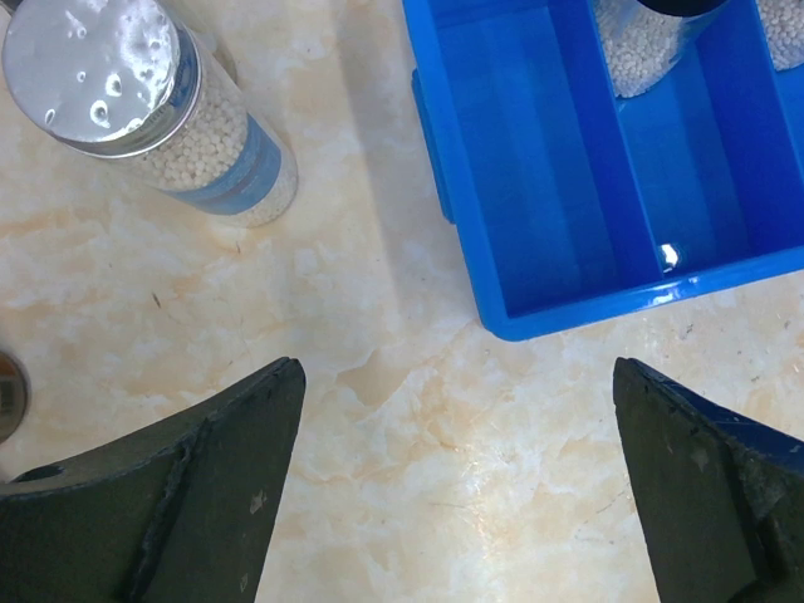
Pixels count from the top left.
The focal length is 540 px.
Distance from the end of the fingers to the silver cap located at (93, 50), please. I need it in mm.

153 millimeters

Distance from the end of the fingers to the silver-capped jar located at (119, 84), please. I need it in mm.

140 millimeters

